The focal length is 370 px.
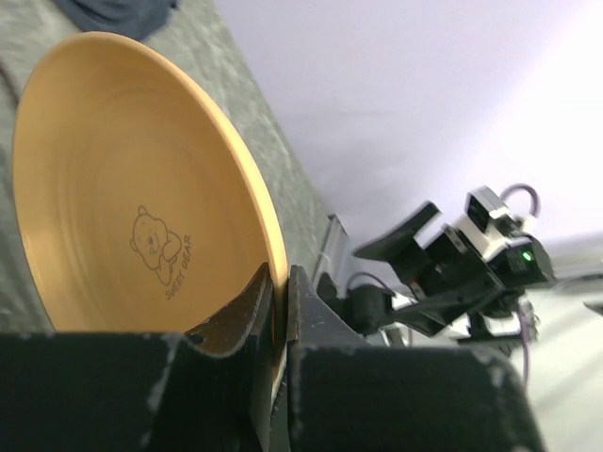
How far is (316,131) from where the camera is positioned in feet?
2.674

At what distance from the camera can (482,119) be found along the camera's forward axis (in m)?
0.715

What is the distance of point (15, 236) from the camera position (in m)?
0.311

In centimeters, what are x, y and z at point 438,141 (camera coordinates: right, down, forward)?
(28.8, -18.1, 76.5)

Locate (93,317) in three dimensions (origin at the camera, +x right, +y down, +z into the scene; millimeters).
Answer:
(-126, 55, 224)

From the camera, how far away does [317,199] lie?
0.875 m

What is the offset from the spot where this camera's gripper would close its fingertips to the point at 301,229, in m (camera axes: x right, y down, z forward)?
(0.008, -0.016, 0.618)

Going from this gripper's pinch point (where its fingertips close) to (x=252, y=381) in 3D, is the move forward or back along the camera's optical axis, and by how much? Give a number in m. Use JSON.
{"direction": "back", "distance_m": 0.089}

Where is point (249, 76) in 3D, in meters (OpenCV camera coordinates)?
(-0.101, -0.300, 0.726)

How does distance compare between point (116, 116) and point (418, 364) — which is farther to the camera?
point (116, 116)

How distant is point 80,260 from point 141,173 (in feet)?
0.267

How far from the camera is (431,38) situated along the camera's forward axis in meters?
0.654

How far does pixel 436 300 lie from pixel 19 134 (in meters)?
0.389

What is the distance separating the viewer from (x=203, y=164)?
0.533 ft

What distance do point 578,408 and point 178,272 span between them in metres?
1.740

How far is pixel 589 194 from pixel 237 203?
0.868 metres

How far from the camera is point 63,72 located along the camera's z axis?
6.77 inches

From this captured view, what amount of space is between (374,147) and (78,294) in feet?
2.258

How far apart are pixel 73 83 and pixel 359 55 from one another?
625mm

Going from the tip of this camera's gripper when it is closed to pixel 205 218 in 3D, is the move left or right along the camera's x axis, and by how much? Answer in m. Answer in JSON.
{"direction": "left", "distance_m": 0.038}

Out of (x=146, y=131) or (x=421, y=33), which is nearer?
(x=146, y=131)

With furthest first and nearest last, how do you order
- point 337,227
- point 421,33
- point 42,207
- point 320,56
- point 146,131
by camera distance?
point 337,227 → point 320,56 → point 421,33 → point 42,207 → point 146,131

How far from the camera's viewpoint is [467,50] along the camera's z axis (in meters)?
0.651

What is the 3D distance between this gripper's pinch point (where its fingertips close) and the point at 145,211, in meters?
0.092

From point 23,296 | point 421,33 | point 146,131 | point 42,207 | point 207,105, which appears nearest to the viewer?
point 207,105

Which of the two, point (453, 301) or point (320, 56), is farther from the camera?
point (320, 56)

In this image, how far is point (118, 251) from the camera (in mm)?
213
